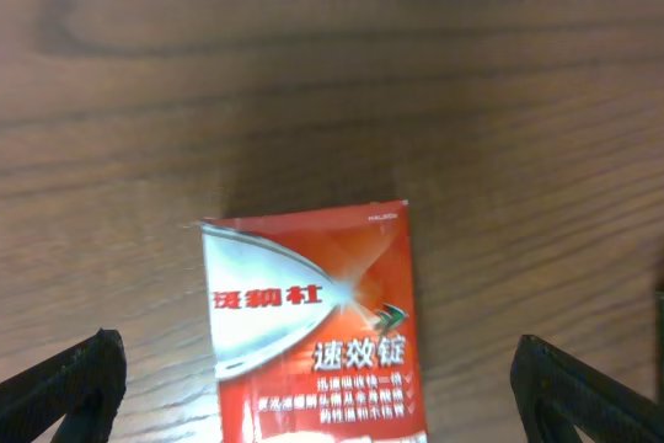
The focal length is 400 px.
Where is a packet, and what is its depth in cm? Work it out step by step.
Pixel: (309, 270)
Edge pixels: (211, 339), (414, 321)
Size in the image = sqrt((414 - 211)^2 + (339 - 321)^2) = 204 px
Physical size: about 6.6 cm
Distance = focal length * physical size / size in the image = 400 * 6.6 / 204 = 12.9 cm
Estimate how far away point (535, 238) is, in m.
0.162
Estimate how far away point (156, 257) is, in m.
0.164
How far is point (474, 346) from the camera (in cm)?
16.3
